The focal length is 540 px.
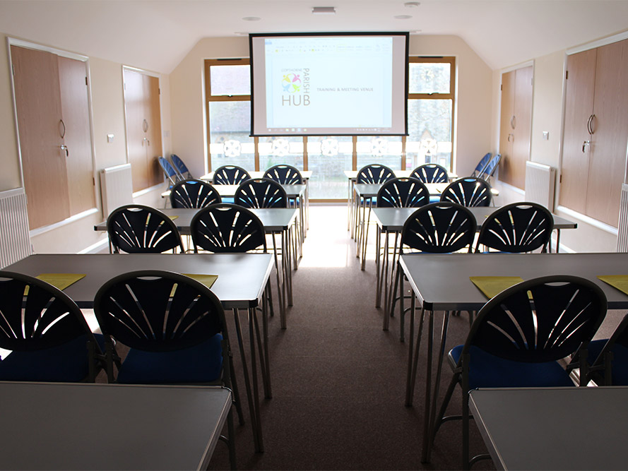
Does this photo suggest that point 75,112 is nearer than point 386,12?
Yes

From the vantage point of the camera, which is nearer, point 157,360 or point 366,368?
point 157,360

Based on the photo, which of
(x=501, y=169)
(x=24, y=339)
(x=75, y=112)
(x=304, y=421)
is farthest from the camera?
(x=501, y=169)

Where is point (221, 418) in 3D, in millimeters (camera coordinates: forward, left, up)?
(1214, 208, -411)

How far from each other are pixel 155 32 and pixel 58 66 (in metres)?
2.01

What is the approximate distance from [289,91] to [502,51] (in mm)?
3135

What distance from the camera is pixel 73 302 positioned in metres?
1.93

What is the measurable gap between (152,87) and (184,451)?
8003 mm

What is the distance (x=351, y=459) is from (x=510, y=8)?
5.94m

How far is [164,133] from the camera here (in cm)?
886

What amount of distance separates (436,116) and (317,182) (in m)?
2.33

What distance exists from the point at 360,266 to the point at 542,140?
3.22 metres

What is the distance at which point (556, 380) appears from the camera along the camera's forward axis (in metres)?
2.03

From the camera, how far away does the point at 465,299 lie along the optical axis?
2.02m

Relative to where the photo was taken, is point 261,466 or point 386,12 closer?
point 261,466

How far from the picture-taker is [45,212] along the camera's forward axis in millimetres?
5287

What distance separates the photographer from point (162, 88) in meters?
8.73

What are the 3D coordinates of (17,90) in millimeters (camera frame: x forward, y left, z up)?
(4737, 2602, 1270)

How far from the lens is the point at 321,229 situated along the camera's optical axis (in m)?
7.28

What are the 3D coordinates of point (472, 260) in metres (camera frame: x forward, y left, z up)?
(2.56, -0.75, -0.12)

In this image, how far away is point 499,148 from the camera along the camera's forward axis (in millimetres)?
8697

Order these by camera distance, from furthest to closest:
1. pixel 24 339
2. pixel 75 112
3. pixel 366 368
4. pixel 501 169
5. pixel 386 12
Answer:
pixel 501 169
pixel 386 12
pixel 75 112
pixel 366 368
pixel 24 339

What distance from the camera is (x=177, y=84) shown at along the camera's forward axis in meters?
9.01
